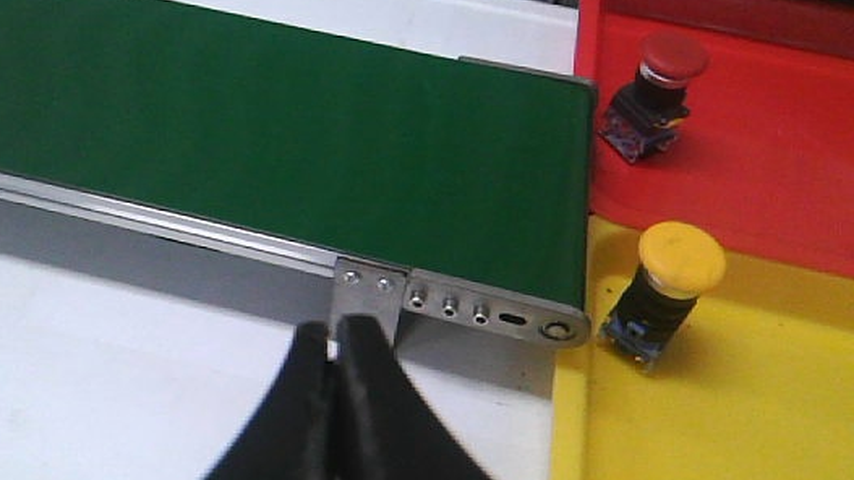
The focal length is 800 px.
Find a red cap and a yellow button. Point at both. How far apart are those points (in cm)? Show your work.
Red cap: pixel (673, 54), depth ~ 45.0 cm
Yellow button: pixel (684, 260), depth ~ 35.4 cm
Gap in the image plane ~ 11.0 cm
Depth gap = 45.0 - 35.4 = 9.6 cm
Total distance = sqrt(gap in the image plane**2 + depth gap**2) = sqrt(11.0**2 + 9.6**2) = 14.6 cm
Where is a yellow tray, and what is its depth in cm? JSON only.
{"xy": [710, 462], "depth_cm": 36.9}
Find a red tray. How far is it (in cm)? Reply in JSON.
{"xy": [760, 167], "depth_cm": 49.9}
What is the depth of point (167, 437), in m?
0.37
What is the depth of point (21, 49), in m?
0.44
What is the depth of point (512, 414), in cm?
38.3
